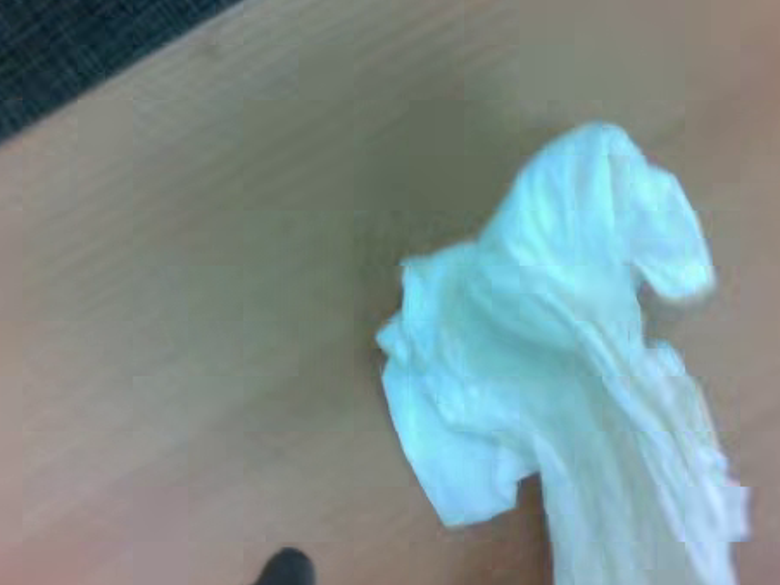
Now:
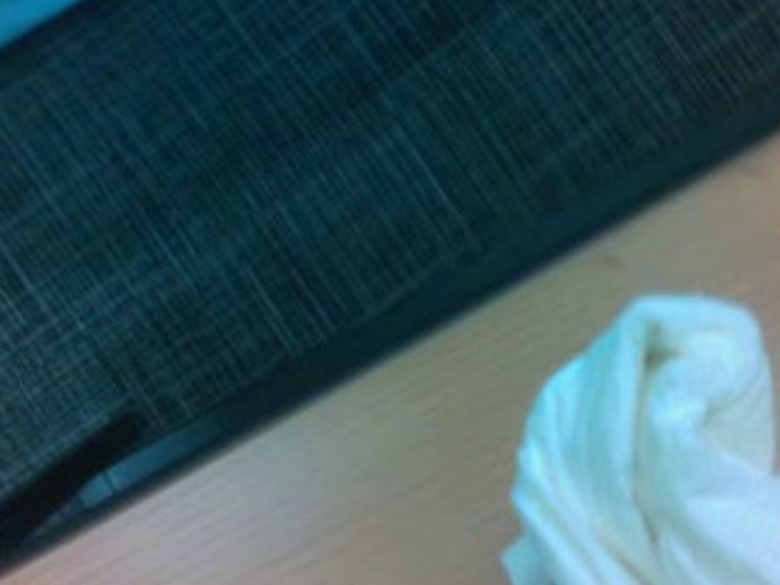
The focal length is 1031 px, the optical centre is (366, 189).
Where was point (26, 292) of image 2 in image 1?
out of view
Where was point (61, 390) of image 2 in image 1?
out of view
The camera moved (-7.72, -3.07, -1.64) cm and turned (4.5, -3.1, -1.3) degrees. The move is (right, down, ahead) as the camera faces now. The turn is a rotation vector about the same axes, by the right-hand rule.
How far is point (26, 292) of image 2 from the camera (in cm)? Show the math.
Match in image 1: out of view, so can't triangulate
Depth by eye ≈ 72.1 cm
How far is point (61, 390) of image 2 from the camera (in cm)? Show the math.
Match in image 1: out of view, so can't triangulate
Depth by eye ≈ 71.7 cm
